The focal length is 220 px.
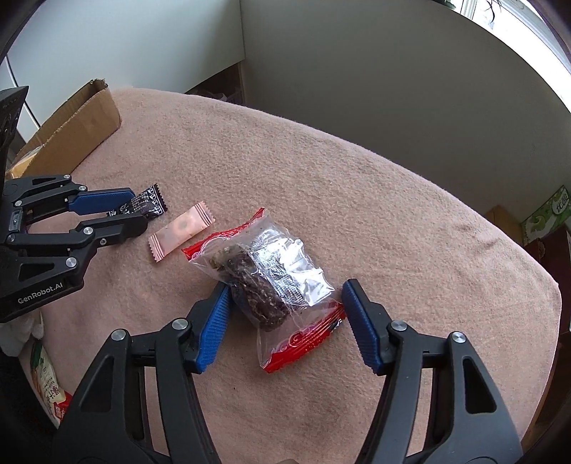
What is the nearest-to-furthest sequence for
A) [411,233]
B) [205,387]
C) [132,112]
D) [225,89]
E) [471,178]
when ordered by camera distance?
[205,387] → [411,233] → [132,112] → [471,178] → [225,89]

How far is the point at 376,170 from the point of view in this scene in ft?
0.532

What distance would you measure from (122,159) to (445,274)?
304mm

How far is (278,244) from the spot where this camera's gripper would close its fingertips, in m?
0.034

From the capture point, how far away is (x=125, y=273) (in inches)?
4.79

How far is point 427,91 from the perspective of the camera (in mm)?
386

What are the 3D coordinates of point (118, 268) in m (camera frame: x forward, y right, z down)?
(0.123, -0.123, 0.032)

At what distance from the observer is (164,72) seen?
1.249 feet

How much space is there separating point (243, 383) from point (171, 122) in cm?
24.5

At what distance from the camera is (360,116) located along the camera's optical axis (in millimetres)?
565

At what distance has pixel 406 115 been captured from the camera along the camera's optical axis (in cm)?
47.5

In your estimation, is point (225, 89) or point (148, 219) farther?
point (225, 89)

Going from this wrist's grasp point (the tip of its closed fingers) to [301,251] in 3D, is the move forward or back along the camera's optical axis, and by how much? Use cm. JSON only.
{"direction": "back", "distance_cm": 1.9}

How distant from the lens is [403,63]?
1.201ft

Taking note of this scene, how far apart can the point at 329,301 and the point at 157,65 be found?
0.586m

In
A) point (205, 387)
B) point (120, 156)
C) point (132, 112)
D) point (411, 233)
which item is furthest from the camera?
point (132, 112)

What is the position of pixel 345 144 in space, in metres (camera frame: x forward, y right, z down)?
(0.176, 0.050, -0.070)

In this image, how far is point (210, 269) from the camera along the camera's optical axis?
106mm

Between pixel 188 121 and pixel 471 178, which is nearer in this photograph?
pixel 188 121

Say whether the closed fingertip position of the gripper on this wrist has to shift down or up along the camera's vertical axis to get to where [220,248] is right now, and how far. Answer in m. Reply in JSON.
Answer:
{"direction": "up", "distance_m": 0.024}

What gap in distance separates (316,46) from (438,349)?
2.144ft

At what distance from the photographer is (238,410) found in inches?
3.41

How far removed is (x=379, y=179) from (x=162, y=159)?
186 millimetres

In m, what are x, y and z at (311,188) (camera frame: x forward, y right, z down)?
(0.153, 0.018, -0.025)

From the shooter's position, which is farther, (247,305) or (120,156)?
(120,156)

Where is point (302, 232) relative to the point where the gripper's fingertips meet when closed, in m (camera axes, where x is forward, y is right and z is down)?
(0.008, 0.008, -0.032)

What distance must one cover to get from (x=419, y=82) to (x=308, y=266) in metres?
0.559
